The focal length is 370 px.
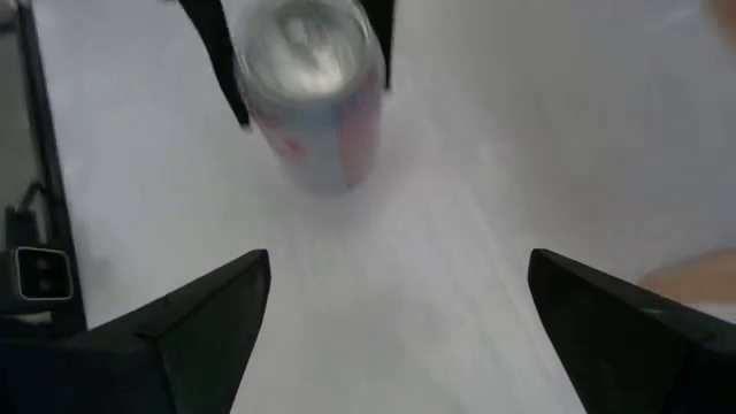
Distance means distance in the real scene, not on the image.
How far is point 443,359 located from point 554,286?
22.9 centimetres

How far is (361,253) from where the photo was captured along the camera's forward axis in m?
0.325

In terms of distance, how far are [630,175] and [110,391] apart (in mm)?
390

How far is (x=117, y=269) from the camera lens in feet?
1.092

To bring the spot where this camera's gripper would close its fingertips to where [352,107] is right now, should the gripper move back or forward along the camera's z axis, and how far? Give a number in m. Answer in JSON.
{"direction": "forward", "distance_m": 0.053}

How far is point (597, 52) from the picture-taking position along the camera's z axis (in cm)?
36.2

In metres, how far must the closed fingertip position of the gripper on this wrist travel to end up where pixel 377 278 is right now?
0.213

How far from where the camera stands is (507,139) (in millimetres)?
344

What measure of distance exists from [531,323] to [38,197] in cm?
45.0

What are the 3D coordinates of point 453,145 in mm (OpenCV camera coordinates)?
(80, -57, 345)

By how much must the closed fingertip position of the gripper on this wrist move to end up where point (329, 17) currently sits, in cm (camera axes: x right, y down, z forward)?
(-2.7, -9.9, 5.0)

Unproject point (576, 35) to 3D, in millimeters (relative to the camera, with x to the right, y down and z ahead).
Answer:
(207, -170, 368)

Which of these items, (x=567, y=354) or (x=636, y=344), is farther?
(x=567, y=354)

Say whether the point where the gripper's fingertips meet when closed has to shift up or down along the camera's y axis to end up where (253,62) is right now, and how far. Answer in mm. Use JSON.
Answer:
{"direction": "up", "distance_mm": 79}

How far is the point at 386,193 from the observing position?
33.7 centimetres

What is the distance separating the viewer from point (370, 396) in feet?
0.971

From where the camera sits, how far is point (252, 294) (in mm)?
91

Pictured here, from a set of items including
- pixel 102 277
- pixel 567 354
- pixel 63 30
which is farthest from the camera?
pixel 63 30

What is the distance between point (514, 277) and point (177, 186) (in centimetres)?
31.2

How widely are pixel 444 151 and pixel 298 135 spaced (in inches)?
7.98

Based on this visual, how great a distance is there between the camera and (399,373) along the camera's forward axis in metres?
0.299

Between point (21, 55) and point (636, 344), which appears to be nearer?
point (636, 344)

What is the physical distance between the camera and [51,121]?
14.77 inches

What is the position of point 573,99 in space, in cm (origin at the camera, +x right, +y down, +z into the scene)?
(19.4, -10.1, 35.1)

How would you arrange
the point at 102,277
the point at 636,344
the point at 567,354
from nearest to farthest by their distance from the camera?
the point at 636,344
the point at 567,354
the point at 102,277

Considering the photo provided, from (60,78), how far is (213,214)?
0.766 ft

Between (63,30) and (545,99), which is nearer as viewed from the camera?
(545,99)
